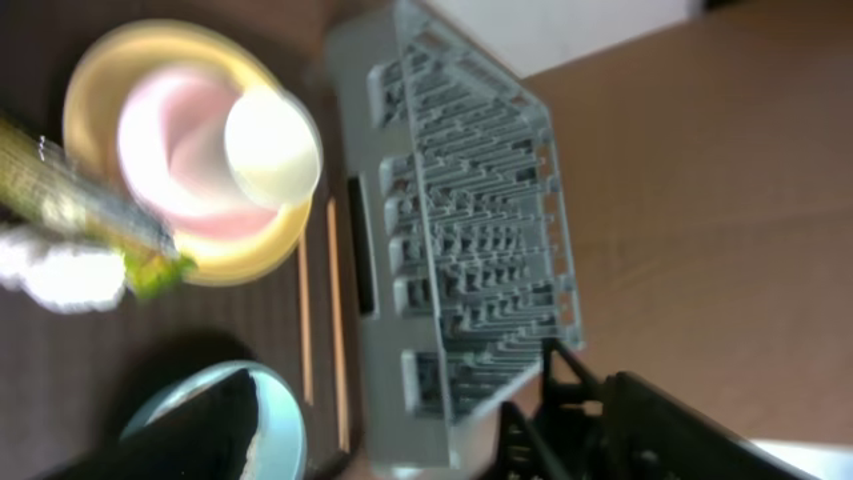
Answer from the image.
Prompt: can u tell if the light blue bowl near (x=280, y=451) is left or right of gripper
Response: Left, that's it.

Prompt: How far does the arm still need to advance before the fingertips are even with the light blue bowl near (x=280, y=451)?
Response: About 0.149 m along the axis.

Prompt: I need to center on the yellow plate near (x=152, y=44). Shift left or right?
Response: left

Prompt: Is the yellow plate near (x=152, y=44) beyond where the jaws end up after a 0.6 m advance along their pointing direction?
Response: no

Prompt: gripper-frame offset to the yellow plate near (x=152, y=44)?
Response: The fingertips will meet the yellow plate near (x=152, y=44) after a gripper-frame move of 0.193 m to the left, 0.064 m up and 0.256 m forward.

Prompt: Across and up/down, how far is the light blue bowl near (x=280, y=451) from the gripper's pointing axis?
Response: Shift 0.112 m to the left and 0.212 m down.

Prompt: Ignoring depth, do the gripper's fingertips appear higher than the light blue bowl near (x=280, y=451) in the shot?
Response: Yes.

